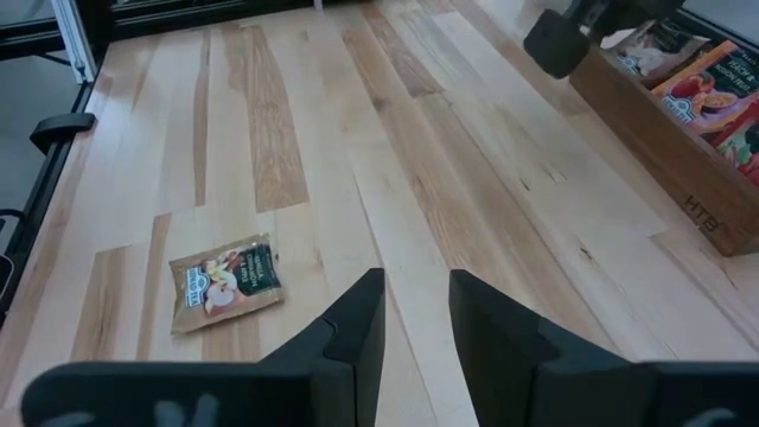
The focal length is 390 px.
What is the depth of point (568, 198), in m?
0.319
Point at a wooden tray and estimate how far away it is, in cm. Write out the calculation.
Location: (715, 195)
Edges: (650, 172), (694, 132)
Apparent span = √((694 − 650)² + (172 − 132)²) = 59 px
Physical span ≈ 4.5 cm
Depth = focal length × physical span ÷ apparent span = 390 × 4.5 ÷ 59 = 29.7 cm
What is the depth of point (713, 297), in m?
0.257
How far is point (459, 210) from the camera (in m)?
0.317
